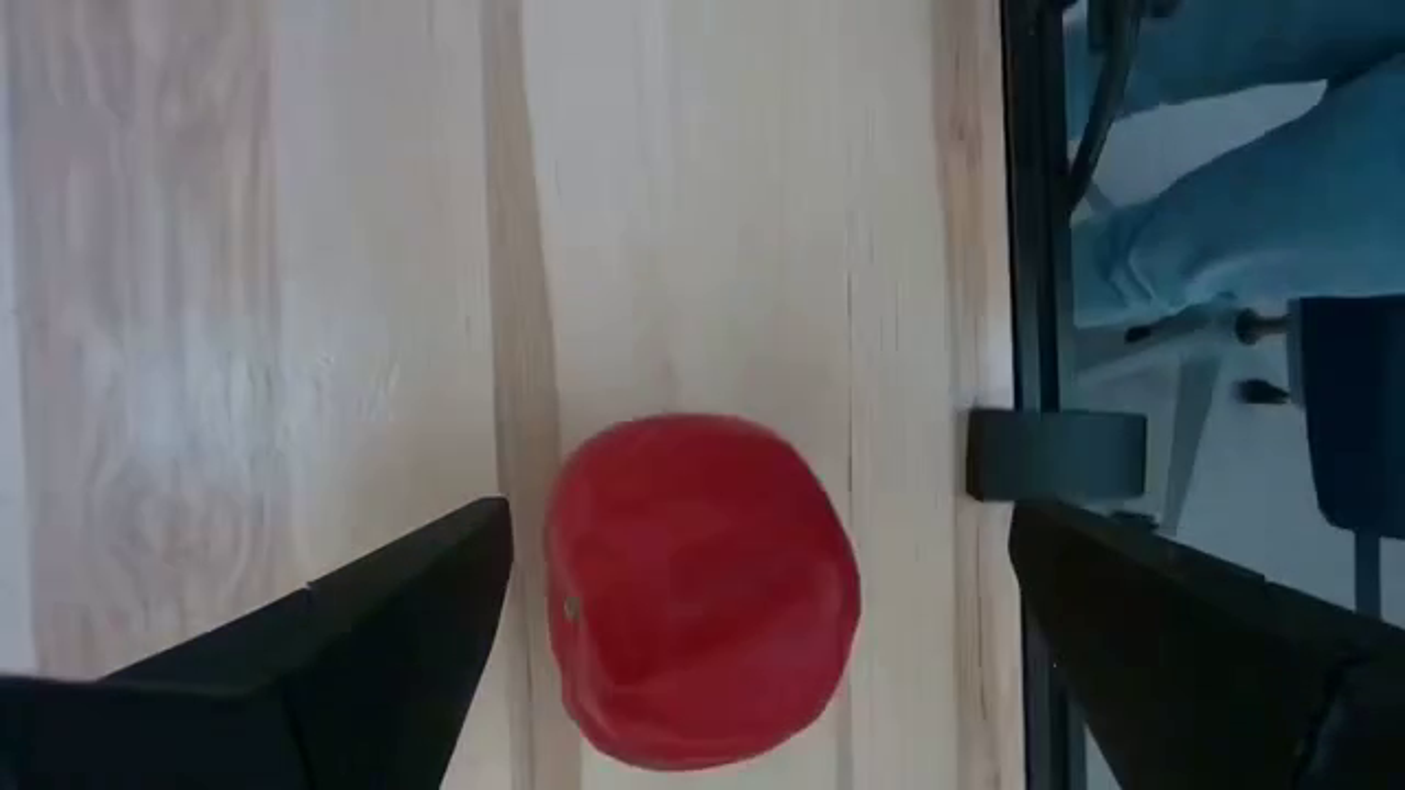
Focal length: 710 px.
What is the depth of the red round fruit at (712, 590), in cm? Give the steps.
Physical size ~ 5.7 cm
Edges: (548, 596), (858, 586)
Size in pixels = sqrt((858 - 548)**2 + (596 - 586)**2) = 310 px
Distance = focal length * physical size / size in pixels = 710 * 5.7 / 310 = 13.1 cm
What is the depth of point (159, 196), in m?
0.143
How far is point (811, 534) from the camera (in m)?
0.128
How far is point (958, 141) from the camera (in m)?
0.195
